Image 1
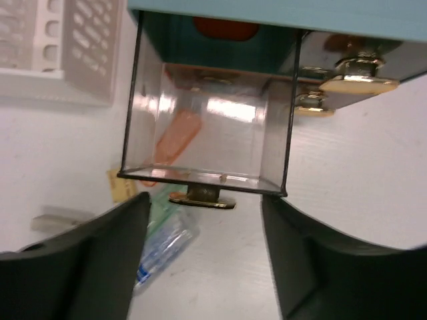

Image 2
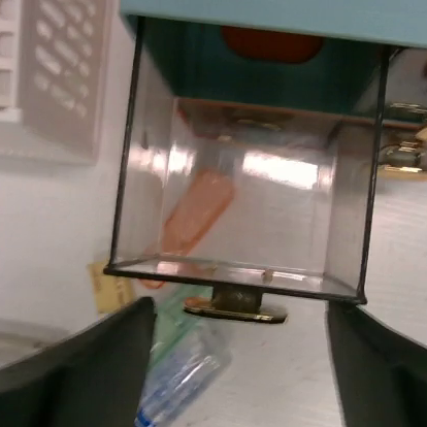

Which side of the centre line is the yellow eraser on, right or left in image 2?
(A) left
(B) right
A
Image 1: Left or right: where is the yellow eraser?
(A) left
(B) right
A
